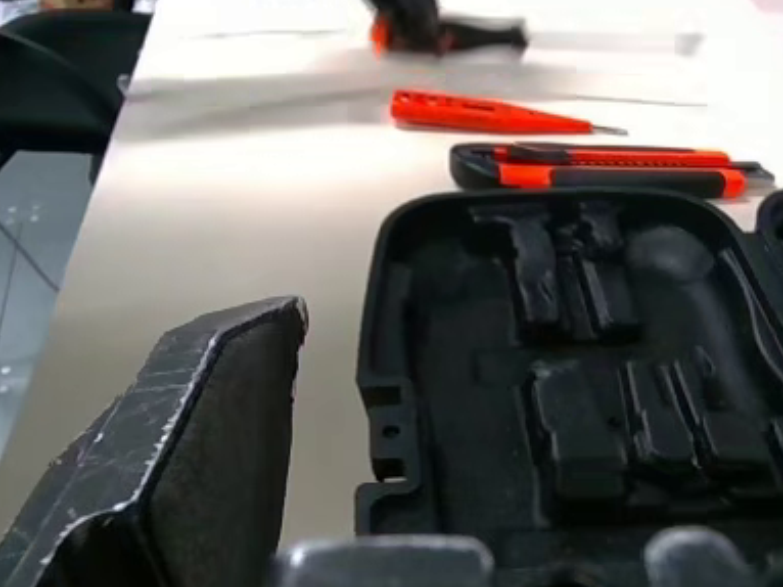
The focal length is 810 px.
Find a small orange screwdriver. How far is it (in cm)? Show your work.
Pixel: (422, 109)
Opposite edges: (391, 106), (623, 129)
Apparent size = sqrt((623 - 391)**2 + (129 - 106)**2) = 233 px
Real size ~ 12.7 cm
Depth = focal length * real size / apparent size = 810 * 12.7 / 233 = 44.2 cm
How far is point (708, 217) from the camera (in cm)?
32.8
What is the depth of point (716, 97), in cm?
48.7
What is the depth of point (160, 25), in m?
0.498
